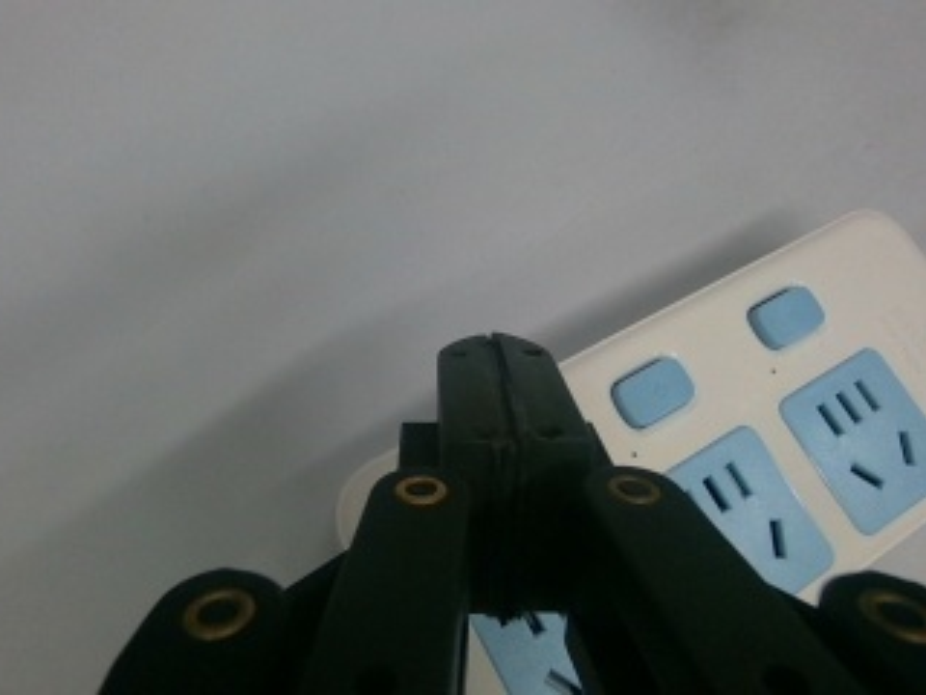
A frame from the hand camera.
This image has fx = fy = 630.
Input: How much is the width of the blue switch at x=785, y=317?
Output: about 12 millimetres
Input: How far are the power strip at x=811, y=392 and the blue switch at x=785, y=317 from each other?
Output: about 19 millimetres
